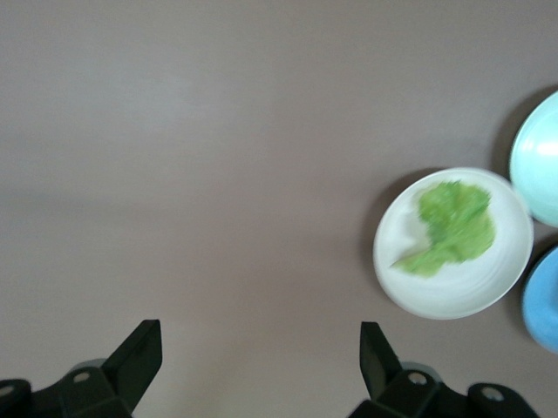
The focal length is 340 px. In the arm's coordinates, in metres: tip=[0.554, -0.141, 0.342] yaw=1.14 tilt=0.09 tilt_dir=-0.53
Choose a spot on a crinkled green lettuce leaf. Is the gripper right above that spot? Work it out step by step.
Crinkled green lettuce leaf: pixel (452, 208)
Going straight down, the gripper lands at: (277, 213)
Offset right in the picture ≈ 0.254 m
Offset up in the picture ≈ 0.006 m
Picture right, in the arm's axes = (cos(yaw), sin(yaw)) = (cos(1.14), sin(1.14)) = (0.418, 0.909)
Picture up, in the arm's axes = (-sin(yaw), cos(yaw)) = (-0.909, 0.418)
Move = offset right × picture right + offset up × picture up = 0.254 × (0.418, 0.909) + 0.006 × (-0.909, 0.418) = (0.101, 0.233) m
Target = tip + move = (0.554, -0.141) + (0.101, 0.233) = (0.655, 0.092) m
Length of the move = √(0.101² + 0.233²) = 0.254 m
Lined up (within 0.02 m)? 0.254 ≥ 0.02, so no
